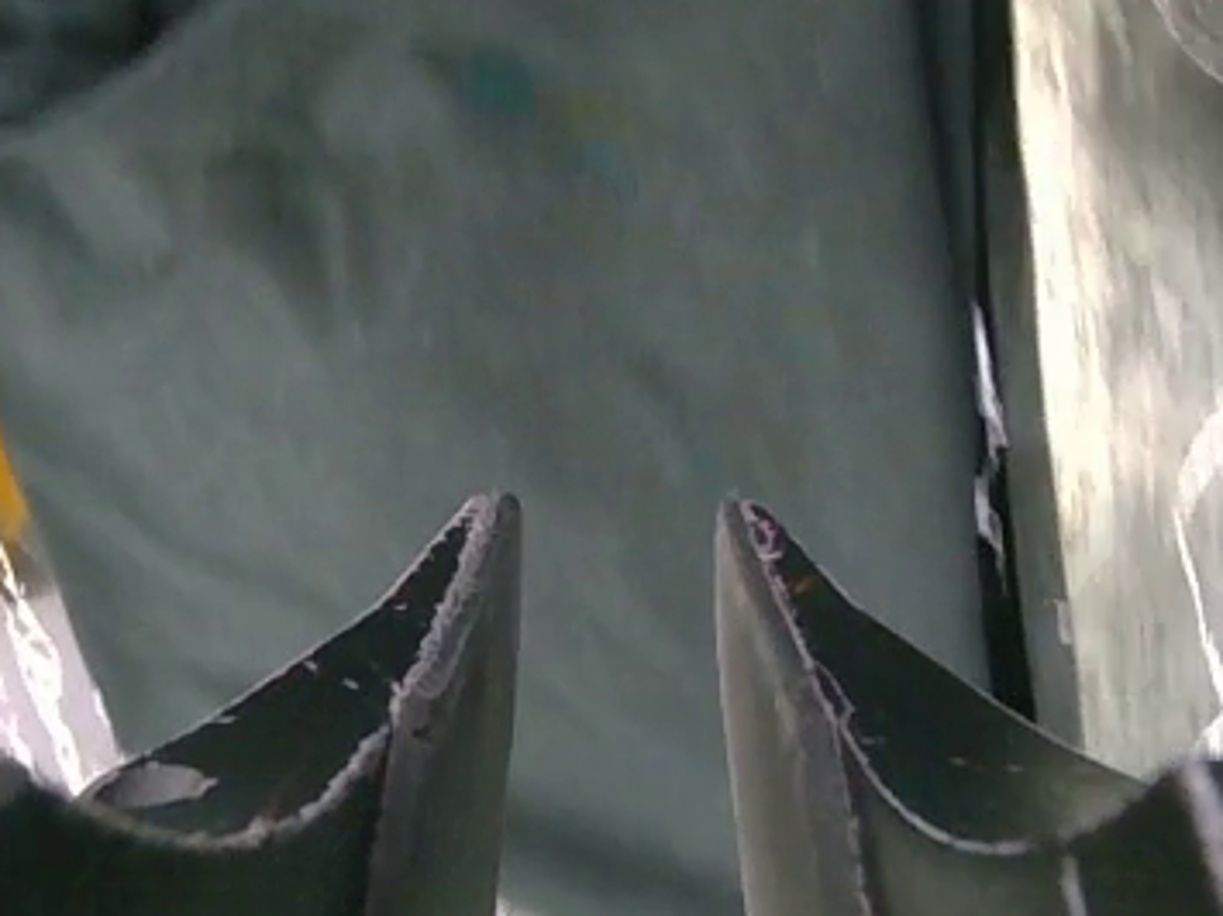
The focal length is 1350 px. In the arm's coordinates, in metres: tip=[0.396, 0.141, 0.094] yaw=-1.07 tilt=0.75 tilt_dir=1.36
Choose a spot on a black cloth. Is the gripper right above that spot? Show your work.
Black cloth: pixel (404, 43)
Going straight down, the gripper lands at: (923, 296)
Gap right in the picture ≈ -0.106 m
Gap up in the picture ≈ 0.029 m
Picture right, in the arm's axes = (cos(yaw), sin(yaw)) = (cos(-1.07), sin(-1.07)) = (0.480, -0.877)
Picture up, in the arm's axes = (-sin(yaw), cos(yaw)) = (0.877, 0.480)
Move = gap right × picture right + gap up × picture up = -0.106 × (0.480, -0.877) + 0.029 × (0.877, 0.480) = (-0.025, 0.107) m
New position = tip + move = (0.396, 0.141) + (-0.025, 0.107) = (0.371, 0.248) m
Length of the move = √((-0.025)² + 0.107²) = 0.110 m
Lined up (within 0.02 m)? 0.110 ≥ 0.02, so no
